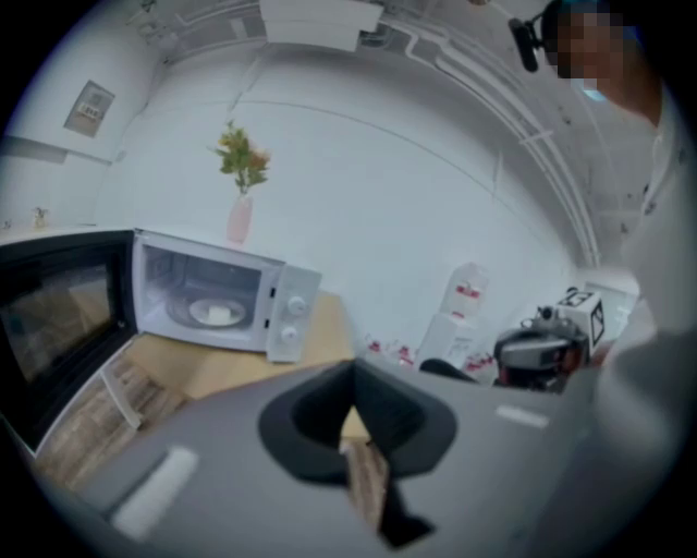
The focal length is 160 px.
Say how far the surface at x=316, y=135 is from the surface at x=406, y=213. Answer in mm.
935 mm
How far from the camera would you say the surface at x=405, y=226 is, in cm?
120.7 cm
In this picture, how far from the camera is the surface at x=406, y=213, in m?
1.196 m
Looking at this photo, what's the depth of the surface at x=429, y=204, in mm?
1217 mm
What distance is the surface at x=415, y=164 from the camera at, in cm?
115.8 cm
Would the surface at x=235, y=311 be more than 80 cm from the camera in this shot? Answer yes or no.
no
